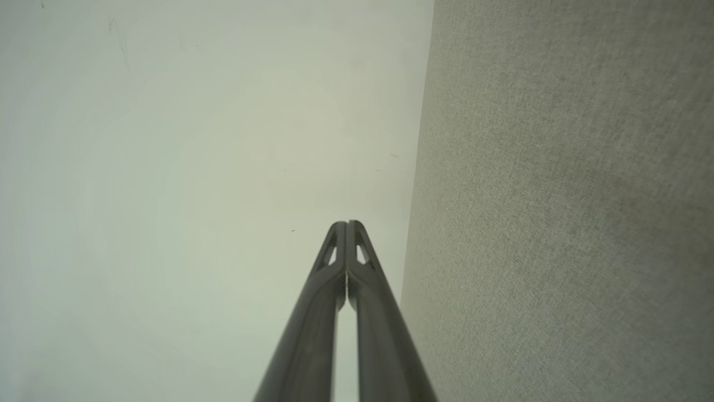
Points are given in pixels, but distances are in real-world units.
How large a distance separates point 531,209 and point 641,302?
3.06 inches

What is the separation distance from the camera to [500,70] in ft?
0.675

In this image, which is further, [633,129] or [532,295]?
[532,295]

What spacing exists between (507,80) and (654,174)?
4.78 inches

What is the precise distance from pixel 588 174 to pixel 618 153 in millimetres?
17

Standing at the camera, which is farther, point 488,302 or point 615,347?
point 488,302

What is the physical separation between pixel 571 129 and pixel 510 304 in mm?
125

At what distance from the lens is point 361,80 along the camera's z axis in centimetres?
47.8

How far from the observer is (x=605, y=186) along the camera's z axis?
13.0 centimetres

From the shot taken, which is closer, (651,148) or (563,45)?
(651,148)

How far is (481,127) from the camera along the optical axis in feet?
0.767

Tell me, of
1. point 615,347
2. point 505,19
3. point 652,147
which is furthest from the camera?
point 505,19

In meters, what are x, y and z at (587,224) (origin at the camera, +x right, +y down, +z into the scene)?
(0.120, 0.001, 0.140)

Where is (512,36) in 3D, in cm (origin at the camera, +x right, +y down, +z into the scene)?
(11.0, -13.2, 19.0)

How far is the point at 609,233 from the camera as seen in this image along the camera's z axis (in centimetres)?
12.9

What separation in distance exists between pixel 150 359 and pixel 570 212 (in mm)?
867

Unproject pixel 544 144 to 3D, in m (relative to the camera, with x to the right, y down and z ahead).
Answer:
(0.114, -0.047, 0.166)

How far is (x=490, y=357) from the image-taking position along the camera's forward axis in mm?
230

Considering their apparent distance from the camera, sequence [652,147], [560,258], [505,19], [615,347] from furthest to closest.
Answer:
[505,19]
[560,258]
[615,347]
[652,147]

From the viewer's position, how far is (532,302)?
182mm

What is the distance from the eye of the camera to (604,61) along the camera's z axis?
12.5cm

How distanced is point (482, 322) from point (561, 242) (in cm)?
11.5

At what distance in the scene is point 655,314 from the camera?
11.2 cm
